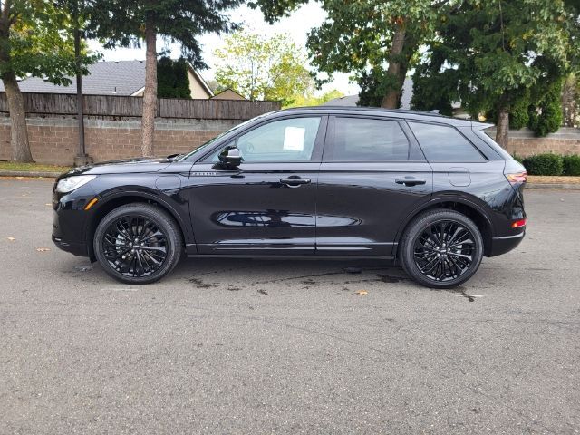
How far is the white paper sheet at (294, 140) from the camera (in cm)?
459.8
